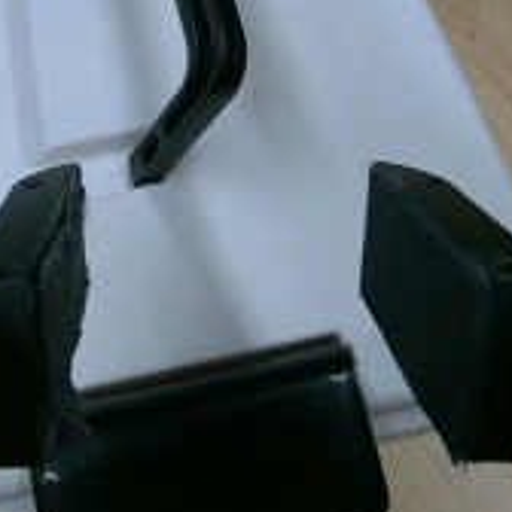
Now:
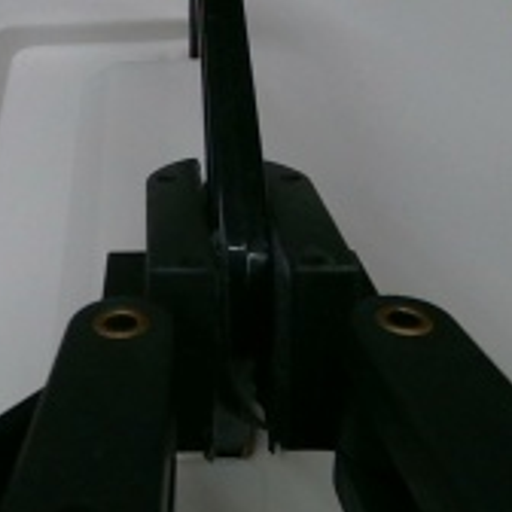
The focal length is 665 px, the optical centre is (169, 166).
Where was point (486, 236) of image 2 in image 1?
out of view
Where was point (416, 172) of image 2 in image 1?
out of view
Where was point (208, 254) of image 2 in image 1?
on the gripper
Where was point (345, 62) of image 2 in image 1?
out of view
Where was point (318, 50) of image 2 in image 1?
out of view
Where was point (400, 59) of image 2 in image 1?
out of view
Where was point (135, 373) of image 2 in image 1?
on the gripper
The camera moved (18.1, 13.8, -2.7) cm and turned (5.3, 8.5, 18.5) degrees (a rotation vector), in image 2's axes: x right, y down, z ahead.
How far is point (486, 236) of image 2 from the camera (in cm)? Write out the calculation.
Same point in image 1: out of view, so can't triangulate
Depth ≈ 13.9 cm
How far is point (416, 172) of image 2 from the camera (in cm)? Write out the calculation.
Same point in image 1: out of view, so can't triangulate
Depth ≈ 15.8 cm
